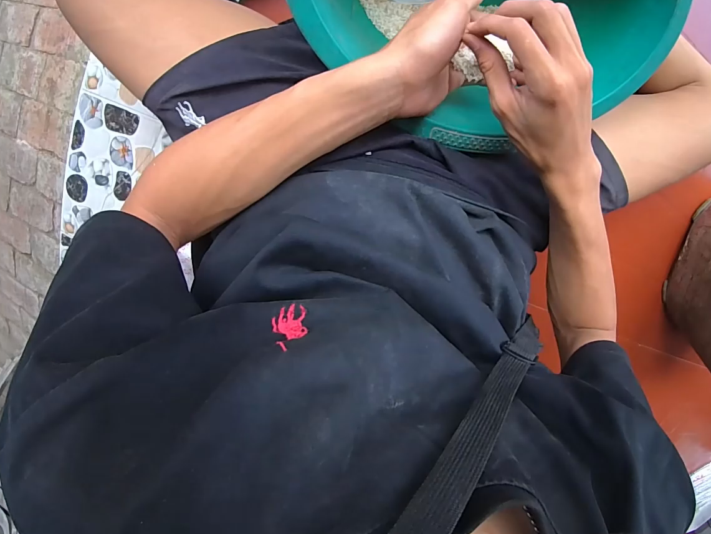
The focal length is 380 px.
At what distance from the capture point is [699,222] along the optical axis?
45.1 cm

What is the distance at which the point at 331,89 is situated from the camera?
237 mm

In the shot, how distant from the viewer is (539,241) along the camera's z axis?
1.136 feet

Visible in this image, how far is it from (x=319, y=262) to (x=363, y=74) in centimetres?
13.1

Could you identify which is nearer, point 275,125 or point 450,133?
point 275,125

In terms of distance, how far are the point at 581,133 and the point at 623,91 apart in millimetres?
110

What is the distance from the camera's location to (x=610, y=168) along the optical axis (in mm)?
319

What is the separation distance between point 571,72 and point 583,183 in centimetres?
9.5

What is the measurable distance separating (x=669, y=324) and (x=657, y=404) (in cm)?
36.3

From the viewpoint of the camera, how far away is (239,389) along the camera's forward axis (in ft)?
0.539

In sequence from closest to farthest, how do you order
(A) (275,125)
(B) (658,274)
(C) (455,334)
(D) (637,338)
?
(A) (275,125) → (C) (455,334) → (B) (658,274) → (D) (637,338)

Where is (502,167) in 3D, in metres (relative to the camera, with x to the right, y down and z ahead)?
(0.133, -0.090, 0.322)

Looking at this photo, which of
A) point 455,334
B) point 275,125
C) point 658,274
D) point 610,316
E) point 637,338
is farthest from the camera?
point 637,338

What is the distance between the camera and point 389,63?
0.747 feet

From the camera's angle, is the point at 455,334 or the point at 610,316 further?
the point at 610,316

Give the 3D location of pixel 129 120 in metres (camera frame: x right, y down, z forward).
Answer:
(-0.397, -0.236, 0.538)

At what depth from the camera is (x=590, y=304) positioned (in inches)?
12.91

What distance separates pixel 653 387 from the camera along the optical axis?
0.688 m

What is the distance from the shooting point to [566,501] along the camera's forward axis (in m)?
0.160

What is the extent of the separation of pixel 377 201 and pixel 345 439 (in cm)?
16.5

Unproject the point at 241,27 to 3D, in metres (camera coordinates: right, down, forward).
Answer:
(-0.113, -0.215, 0.293)

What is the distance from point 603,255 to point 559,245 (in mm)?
50
